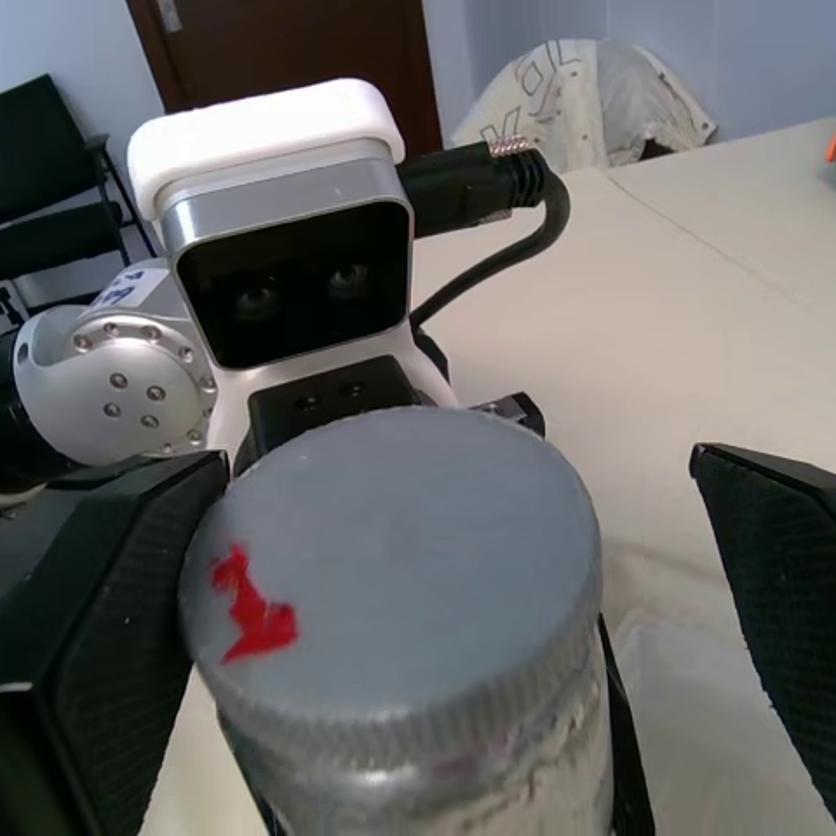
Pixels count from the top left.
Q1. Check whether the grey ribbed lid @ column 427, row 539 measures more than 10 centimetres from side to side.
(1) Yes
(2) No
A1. (2)

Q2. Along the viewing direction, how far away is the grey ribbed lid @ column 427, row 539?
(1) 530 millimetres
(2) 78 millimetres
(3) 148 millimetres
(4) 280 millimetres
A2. (2)

